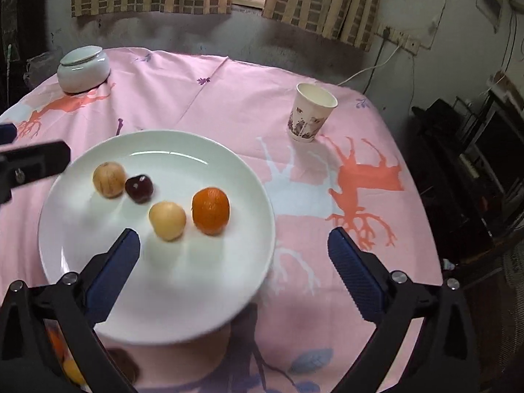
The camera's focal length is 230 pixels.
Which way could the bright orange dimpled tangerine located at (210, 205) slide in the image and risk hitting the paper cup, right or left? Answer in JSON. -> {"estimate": "right"}
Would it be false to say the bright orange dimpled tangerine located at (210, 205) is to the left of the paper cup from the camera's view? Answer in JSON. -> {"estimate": "no"}
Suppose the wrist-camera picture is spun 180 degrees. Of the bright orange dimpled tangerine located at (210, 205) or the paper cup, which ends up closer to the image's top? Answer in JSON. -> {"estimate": "the bright orange dimpled tangerine"}
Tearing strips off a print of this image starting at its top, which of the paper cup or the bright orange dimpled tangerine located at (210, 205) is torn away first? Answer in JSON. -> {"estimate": "the paper cup"}
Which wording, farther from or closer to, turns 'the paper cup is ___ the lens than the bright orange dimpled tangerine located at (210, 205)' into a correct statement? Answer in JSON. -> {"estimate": "farther from"}
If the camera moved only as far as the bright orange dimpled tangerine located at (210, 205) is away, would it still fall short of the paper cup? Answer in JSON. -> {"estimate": "yes"}
